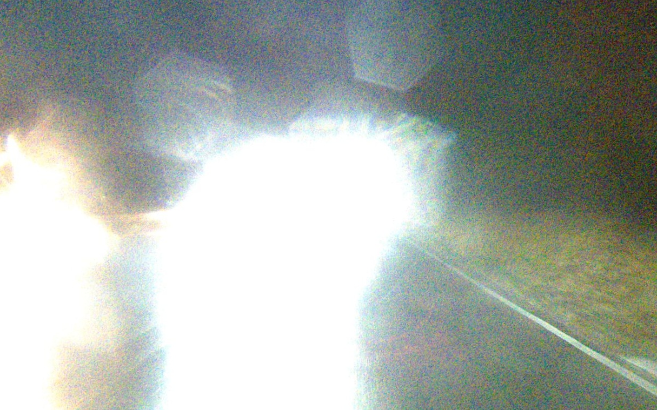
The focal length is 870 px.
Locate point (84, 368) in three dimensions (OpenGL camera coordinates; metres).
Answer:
(-2.20, -1.41, -8.10)

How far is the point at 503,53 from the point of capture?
3671 cm

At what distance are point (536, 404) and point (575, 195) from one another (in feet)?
64.6

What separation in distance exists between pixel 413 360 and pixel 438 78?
5658 cm

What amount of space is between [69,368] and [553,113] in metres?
26.7

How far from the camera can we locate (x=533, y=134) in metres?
32.2

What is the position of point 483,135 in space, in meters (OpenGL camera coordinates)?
(7.27, 3.08, -40.47)

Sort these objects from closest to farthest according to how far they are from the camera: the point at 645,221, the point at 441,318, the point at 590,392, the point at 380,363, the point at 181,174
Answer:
the point at 590,392, the point at 380,363, the point at 441,318, the point at 645,221, the point at 181,174

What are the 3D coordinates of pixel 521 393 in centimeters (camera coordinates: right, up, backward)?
(156, -146, -699)

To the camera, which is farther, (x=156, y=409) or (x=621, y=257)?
(x=621, y=257)

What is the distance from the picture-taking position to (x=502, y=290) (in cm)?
1528

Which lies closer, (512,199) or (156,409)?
(156,409)

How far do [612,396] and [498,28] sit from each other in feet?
131

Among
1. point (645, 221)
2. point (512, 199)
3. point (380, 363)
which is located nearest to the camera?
point (380, 363)

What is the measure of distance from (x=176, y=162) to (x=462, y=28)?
2203 centimetres

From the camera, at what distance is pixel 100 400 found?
273 inches

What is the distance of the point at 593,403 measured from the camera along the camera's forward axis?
674 cm

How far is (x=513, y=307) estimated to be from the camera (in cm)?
1294

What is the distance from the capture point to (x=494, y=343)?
9.48m

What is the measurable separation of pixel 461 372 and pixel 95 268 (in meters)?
12.6

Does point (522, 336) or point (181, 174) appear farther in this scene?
point (181, 174)

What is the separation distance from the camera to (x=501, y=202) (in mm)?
33373

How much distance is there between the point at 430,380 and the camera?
298 inches
